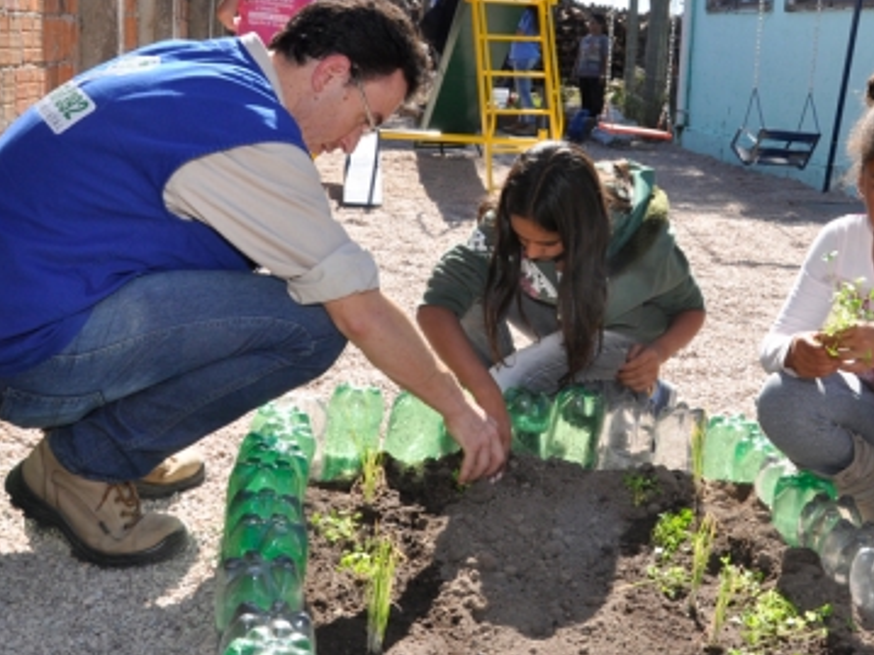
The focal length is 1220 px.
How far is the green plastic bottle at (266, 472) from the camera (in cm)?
235.9
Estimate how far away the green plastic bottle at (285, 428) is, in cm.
260.0
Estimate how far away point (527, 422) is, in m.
2.89
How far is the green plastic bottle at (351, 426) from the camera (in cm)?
277.3
